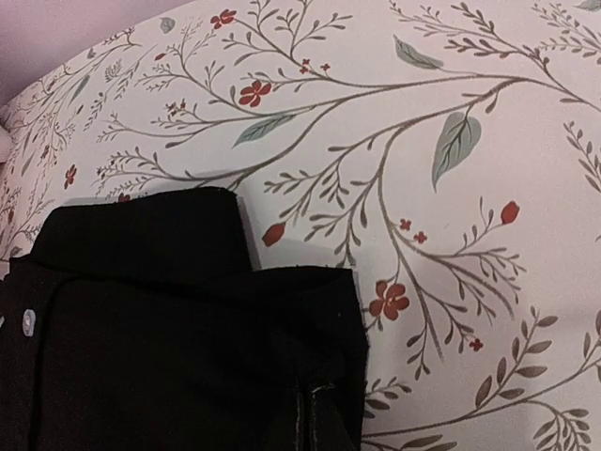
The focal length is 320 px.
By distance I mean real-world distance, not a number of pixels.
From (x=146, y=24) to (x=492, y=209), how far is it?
0.262 m

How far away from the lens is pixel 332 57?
130 millimetres

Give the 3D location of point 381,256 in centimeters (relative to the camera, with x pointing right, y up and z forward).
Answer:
(2.6, -1.1, 10.3)

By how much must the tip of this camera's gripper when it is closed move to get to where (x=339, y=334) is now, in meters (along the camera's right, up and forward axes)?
(0.010, 0.018, 0.001)

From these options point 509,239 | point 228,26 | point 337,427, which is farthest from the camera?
point 228,26

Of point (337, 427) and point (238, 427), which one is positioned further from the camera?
point (238, 427)

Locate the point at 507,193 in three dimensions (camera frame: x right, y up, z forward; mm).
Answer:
(70, 11, 94)

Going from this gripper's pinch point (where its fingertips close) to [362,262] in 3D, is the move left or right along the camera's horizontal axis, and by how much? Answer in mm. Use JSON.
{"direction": "right", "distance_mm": 19}

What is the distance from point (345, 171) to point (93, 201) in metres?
0.147

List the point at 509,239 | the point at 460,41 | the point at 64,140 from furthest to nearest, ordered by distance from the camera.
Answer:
the point at 64,140 > the point at 460,41 > the point at 509,239

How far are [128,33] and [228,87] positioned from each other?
15.5 centimetres

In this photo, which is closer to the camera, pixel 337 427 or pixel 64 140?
pixel 337 427

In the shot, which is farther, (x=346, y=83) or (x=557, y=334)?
(x=346, y=83)

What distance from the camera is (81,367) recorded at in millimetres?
108

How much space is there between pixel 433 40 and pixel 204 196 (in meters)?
0.117

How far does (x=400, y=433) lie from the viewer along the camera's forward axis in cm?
8.6

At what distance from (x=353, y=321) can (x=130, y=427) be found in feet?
0.323

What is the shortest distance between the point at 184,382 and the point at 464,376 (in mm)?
93

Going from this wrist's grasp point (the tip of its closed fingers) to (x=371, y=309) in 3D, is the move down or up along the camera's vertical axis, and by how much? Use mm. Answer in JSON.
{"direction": "up", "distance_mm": 25}

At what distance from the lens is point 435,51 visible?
0.376 feet

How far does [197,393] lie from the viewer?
0.313 ft

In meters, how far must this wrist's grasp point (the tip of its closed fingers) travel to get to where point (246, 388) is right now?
0.020

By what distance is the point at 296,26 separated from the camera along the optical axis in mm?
142

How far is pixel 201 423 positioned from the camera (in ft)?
0.305

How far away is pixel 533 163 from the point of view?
3.62 inches

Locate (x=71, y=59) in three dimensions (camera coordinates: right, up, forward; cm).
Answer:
(-24.2, 17.2, 24.5)

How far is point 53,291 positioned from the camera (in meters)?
0.124
